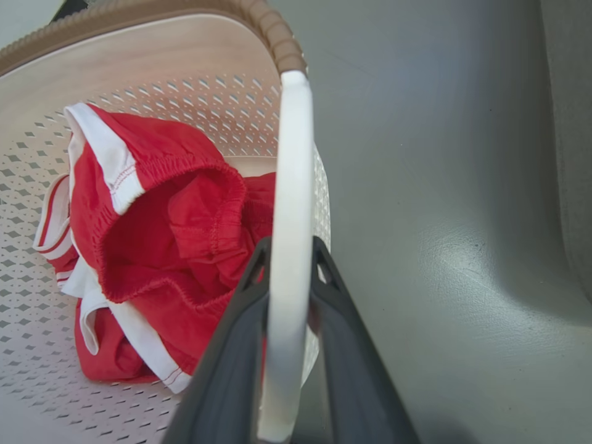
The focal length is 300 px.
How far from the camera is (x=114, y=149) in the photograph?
159mm

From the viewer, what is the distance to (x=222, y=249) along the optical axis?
6.81 inches

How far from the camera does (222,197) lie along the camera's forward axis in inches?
7.08

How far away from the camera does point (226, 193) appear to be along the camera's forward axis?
0.180 m

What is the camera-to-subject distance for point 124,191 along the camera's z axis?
15.4 cm

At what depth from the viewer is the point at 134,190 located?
153mm

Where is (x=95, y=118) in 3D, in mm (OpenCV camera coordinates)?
(-113, -59, 163)

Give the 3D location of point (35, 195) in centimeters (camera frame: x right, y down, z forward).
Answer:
(-23.2, -2.4, 25.1)

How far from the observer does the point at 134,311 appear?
0.634ft

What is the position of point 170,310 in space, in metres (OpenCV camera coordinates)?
(-0.078, 0.055, 0.184)

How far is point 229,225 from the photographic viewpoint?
6.78 inches

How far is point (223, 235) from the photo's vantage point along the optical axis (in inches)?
6.77
